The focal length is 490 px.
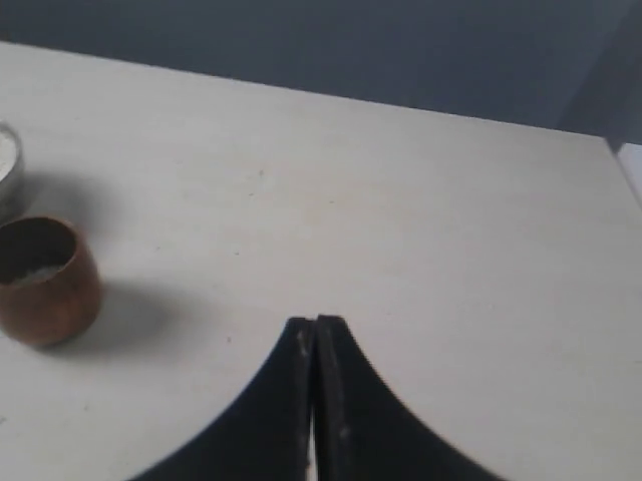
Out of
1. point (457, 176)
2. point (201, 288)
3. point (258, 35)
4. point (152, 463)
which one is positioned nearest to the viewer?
point (152, 463)

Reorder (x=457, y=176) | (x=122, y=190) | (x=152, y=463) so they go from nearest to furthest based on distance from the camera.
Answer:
1. (x=152, y=463)
2. (x=122, y=190)
3. (x=457, y=176)

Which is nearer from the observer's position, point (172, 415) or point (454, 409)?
point (172, 415)

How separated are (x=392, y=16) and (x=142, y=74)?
421mm

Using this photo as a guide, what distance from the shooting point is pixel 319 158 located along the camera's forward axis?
0.568 m

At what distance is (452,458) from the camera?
0.064 m

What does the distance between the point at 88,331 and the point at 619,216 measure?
554mm

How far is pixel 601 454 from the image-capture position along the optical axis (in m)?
0.367

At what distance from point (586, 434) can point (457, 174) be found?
299 mm

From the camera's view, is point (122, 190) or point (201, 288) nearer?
point (201, 288)

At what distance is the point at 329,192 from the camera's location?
0.530 metres

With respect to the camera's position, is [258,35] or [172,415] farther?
[258,35]

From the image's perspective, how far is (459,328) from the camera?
430 mm

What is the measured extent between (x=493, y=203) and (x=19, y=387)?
1.541ft

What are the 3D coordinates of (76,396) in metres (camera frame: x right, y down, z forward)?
(-0.169, 0.123, 0.348)

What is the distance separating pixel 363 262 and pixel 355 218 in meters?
0.057

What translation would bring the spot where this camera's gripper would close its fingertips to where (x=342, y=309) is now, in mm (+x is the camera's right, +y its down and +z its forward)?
(20, 46, 308)

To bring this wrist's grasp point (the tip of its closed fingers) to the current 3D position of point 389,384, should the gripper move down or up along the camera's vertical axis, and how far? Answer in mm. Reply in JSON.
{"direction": "down", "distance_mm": 96}

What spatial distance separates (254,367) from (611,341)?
1.032 ft

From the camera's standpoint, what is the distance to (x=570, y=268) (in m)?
0.497

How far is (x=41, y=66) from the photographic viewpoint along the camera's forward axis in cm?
62.9

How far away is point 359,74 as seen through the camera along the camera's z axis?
897mm

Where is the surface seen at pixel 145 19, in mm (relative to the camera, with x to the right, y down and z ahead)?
(-290, -335, 834)

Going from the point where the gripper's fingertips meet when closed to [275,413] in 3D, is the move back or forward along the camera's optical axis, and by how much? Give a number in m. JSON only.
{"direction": "back", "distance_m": 0.045}

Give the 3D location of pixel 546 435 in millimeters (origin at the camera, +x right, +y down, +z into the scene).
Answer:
(169, 161, 373)

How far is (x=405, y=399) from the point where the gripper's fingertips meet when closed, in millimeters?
286

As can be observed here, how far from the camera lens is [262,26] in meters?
0.837
